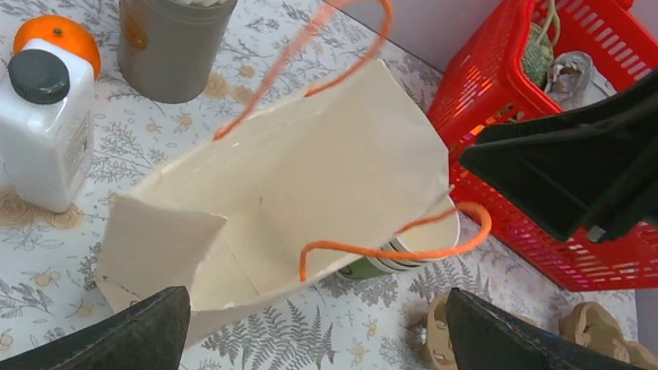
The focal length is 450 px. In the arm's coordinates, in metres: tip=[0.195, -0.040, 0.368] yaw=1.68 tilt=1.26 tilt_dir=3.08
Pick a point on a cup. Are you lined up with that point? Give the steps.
Cup: at (171, 39)
Spot straight below the gripper: (155, 367)
Error right in the picture ≈ -0.041 m, ignoring height (the point only appears right of the landing spot because of the viewpoint)
Error up in the picture ≈ 0.301 m
Picture right, in the arm's axes = (cos(yaw), sin(yaw)) = (cos(1.68), sin(1.68)) = (-0.109, 0.994)
Picture up, in the arm's axes = (-sin(yaw), cos(yaw)) = (-0.994, -0.109)
Move = error right * picture right + error up * picture up = -0.041 * (-0.109, 0.994) + 0.301 * (-0.994, -0.109) = (-0.295, -0.074) m
New position = tip + move = (0.195, -0.040) + (-0.295, -0.074) = (-0.100, -0.114) m
Length of the move = sqrt((-0.295)^2 + (-0.074)^2) = 0.304 m
Lined up (within 0.02 m)? 0.304 >= 0.02, so no
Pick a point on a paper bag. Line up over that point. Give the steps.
Paper bag: at (343, 163)
Spot straight below the gripper: (155, 367)
Error right in the picture ≈ 0.094 m
Error up in the picture ≈ 0.150 m
Picture right, in the arm's axes = (cos(yaw), sin(yaw)) = (cos(1.68), sin(1.68)) = (-0.109, 0.994)
Picture up, in the arm's axes = (-sin(yaw), cos(yaw)) = (-0.994, -0.109)
Move = error right * picture right + error up * picture up = 0.094 * (-0.109, 0.994) + 0.150 * (-0.994, -0.109) = (-0.159, 0.077) m
New position = tip + move = (0.195, -0.040) + (-0.159, 0.077) = (0.036, 0.037) m
Length of the move = sqrt((-0.159)^2 + 0.077^2) = 0.177 m
Lined up before moving (within 0.02 m)? 0.177 >= 0.02, so no
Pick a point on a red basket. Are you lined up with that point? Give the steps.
Red basket: at (485, 89)
Spot straight below the gripper: (155, 367)
Error right in the picture ≈ 0.291 m
Error up in the picture ≈ 0.307 m
Picture right, in the arm's axes = (cos(yaw), sin(yaw)) = (cos(1.68), sin(1.68)) = (-0.109, 0.994)
Picture up, in the arm's axes = (-sin(yaw), cos(yaw)) = (-0.994, -0.109)
Move = error right * picture right + error up * picture up = 0.291 * (-0.109, 0.994) + 0.307 * (-0.994, -0.109) = (-0.337, 0.256) m
New position = tip + move = (0.195, -0.040) + (-0.337, 0.256) = (-0.142, 0.216) m
Length of the move = sqrt((-0.337)^2 + 0.256^2) = 0.423 m
Lined up (within 0.02 m)? 0.423 >= 0.02, so no
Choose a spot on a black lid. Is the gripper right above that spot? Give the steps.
Black lid: at (39, 72)
Spot straight below the gripper: (155, 367)
Error right in the picture ≈ -0.126 m
Error up in the picture ≈ 0.175 m
Picture right, in the arm's axes = (cos(yaw), sin(yaw)) = (cos(1.68), sin(1.68)) = (-0.109, 0.994)
Picture up, in the arm's axes = (-sin(yaw), cos(yaw)) = (-0.994, -0.109)
Move = error right * picture right + error up * picture up = -0.126 * (-0.109, 0.994) + 0.175 * (-0.994, -0.109) = (-0.160, -0.144) m
New position = tip + move = (0.195, -0.040) + (-0.160, -0.144) = (0.035, -0.184) m
Length of the move = sqrt((-0.160)^2 + (-0.144)^2) = 0.215 m
Lined up (within 0.02 m)? 0.215 >= 0.02, so no
